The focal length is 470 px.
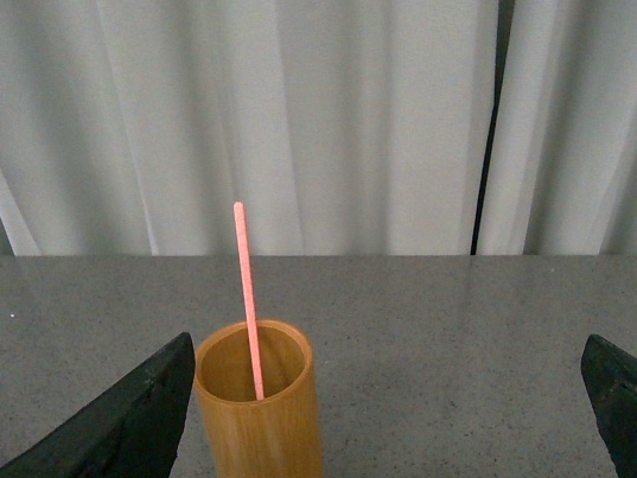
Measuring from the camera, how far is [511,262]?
2.047ft

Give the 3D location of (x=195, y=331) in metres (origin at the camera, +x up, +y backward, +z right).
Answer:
(-0.103, -0.530, -0.137)

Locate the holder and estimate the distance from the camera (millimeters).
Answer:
(260, 435), 284 millimeters

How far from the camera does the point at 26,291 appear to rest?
24.16 inches

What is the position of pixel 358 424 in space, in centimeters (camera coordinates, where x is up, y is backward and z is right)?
(-16.3, -41.2, 3.6)

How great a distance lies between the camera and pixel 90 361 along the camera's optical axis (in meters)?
0.497

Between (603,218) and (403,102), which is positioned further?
(603,218)

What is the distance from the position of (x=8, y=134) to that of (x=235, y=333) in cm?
45.9

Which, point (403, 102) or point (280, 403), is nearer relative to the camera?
point (280, 403)

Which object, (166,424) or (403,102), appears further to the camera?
(403,102)

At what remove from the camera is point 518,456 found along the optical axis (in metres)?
0.375

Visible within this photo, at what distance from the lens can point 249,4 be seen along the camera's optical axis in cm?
50.9

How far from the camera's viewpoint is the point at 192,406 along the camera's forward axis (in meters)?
0.432

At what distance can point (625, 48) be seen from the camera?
507mm

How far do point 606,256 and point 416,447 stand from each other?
16.60 inches

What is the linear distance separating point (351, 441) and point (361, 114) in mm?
376

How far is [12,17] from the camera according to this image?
0.542 metres

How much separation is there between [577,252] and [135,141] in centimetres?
60.0
